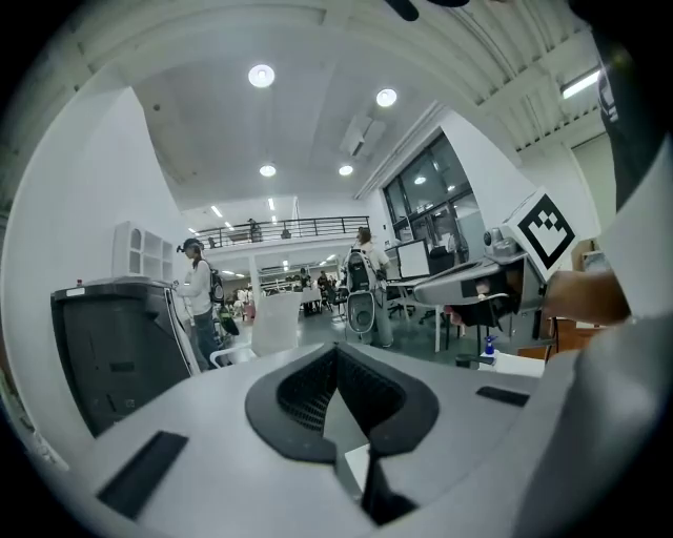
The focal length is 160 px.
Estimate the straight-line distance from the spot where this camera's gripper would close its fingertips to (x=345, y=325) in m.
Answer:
3.029

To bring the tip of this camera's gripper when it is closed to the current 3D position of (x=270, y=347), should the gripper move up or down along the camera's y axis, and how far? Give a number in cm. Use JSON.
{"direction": "down", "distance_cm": 41.9}

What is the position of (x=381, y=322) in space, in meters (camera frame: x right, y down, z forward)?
(0.537, 0.636, 1.707)

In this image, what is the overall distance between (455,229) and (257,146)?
616.5cm

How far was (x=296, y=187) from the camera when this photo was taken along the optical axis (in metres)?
5.751

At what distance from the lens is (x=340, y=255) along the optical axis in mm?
6462

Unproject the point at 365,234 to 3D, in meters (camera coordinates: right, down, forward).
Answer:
(0.367, -0.367, 1.809)

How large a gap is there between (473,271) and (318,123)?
214.27 inches

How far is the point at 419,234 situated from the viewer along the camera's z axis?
4729 mm

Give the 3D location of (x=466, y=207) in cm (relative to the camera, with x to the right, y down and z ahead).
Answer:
(333.3, -148.1, 318.0)

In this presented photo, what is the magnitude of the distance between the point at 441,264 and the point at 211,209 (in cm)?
742.9

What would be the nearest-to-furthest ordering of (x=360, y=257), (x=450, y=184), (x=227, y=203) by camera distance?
1. (x=360, y=257)
2. (x=450, y=184)
3. (x=227, y=203)

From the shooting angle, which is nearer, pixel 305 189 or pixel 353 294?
pixel 353 294

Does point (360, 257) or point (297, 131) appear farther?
point (297, 131)

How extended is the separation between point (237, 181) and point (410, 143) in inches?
228.22

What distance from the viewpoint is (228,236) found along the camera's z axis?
196.51 inches

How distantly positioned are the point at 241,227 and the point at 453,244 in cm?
685.8

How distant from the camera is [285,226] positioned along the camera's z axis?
5718 millimetres

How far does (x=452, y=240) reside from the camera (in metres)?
3.633

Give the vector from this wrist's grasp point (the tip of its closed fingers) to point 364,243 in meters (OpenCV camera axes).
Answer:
(0.343, -0.319, 1.687)

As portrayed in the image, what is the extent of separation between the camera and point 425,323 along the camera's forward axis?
2.127m

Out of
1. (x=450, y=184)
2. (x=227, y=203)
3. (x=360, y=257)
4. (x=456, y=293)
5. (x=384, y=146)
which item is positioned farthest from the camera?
(x=227, y=203)

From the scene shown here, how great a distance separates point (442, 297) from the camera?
5.93 inches

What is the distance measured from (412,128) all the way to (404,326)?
4.924m

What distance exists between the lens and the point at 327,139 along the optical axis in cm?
420.2

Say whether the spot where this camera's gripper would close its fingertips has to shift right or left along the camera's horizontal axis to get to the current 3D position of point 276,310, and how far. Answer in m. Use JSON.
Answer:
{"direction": "left", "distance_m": 0.353}

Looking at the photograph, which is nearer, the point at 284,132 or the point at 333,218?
the point at 284,132
